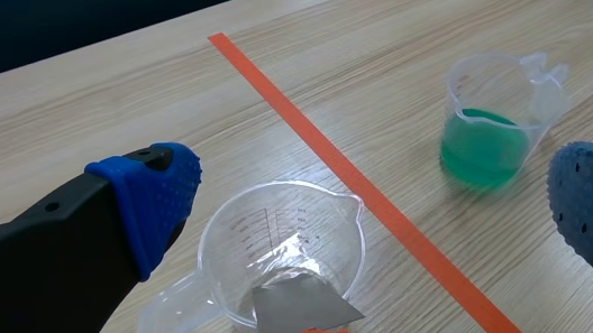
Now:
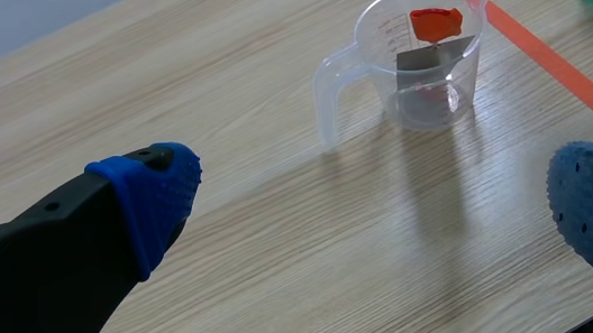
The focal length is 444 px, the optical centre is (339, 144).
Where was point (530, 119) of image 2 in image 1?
[408, 329]
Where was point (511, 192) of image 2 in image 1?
out of view
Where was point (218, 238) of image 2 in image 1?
out of view
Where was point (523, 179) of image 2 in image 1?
out of view
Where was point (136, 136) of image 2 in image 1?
out of view
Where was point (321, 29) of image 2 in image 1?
hidden
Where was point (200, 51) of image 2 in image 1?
out of view
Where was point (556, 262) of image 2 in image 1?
out of view
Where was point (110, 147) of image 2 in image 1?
out of view
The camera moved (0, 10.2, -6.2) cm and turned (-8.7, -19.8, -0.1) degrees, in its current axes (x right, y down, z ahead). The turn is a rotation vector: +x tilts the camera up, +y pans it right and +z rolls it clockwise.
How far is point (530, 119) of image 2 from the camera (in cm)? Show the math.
Match in image 1: (408, 329)
Lens distortion: small
Corrected for the turn = (408, 329) rotated by (8.7, 19.8, 0.1) degrees = (573, 271)
Parallax in y = 271 - 119 = 152 px
Pixels from centre = 271 - 144 = 127 px
Depth = (focal length * move down - pixels from centre * move ahead) / parallax = (444 * 10.2 - 127 * (-6.2)) / 152 = (4528.8 - (-787.4)) / 152 = 5316.2 / 152 = 35.0 cm
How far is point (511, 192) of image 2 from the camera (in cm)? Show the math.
Match in image 1: out of view, so can't triangulate
Depth by eye ~ 31.4 cm
